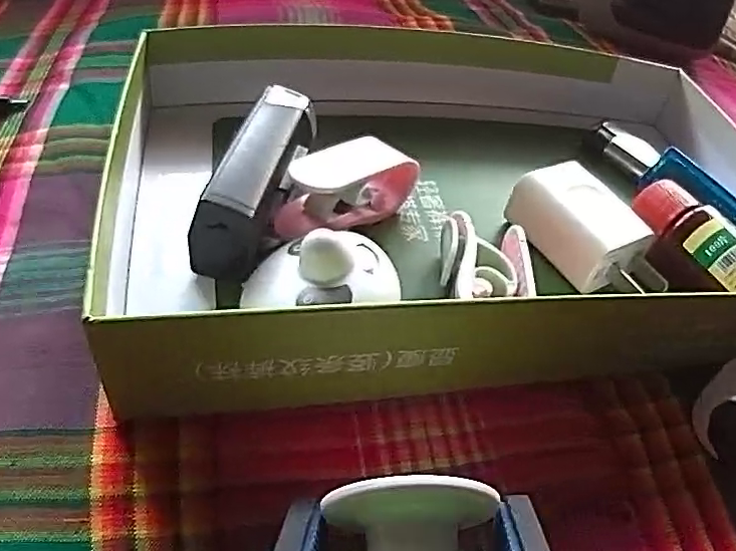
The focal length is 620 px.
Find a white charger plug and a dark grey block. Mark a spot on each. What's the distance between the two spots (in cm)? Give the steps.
White charger plug: pixel (582, 226), depth ~ 18.0 cm
Dark grey block: pixel (246, 185), depth ~ 15.2 cm
Gap across the image ~ 9.5 cm
Depth gap = 18.0 - 15.2 = 2.8 cm
Straight-line distance = sqrt(gap across the image**2 + depth gap**2) = sqrt(9.5**2 + 2.8**2) = 9.9 cm
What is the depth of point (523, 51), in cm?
23.5
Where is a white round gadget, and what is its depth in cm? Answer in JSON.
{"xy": [322, 269], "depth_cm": 14.2}
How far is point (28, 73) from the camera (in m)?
0.23
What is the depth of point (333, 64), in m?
0.22
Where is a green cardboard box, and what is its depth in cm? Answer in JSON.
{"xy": [458, 356], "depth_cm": 14.4}
